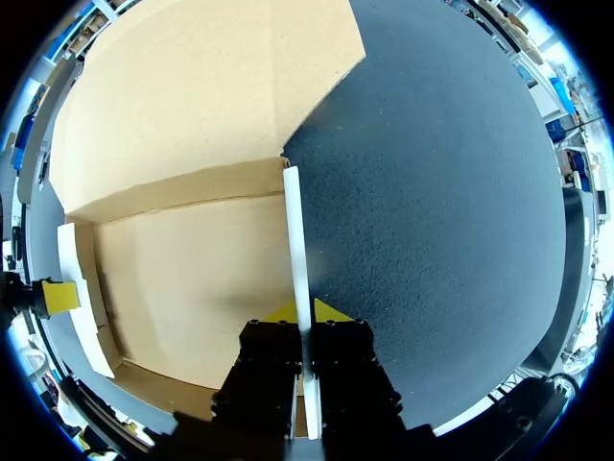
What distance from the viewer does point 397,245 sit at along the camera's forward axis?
110mm

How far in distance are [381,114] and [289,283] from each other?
0.391ft

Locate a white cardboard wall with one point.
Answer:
(293, 231)

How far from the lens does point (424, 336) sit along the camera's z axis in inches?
4.34

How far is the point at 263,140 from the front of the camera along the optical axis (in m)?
0.108

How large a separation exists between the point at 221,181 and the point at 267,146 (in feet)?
0.109

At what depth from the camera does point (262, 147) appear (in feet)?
0.354

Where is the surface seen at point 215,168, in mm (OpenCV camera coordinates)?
(-54, -36, 105)

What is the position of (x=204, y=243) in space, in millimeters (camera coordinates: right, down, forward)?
(-60, 7, 105)

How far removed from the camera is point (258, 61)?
0.356 ft

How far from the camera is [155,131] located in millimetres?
106

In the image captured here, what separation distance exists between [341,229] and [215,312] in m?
0.090

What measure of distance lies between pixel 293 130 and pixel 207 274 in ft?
0.321

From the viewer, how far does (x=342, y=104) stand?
0.359ft

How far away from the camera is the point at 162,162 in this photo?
4.09 inches
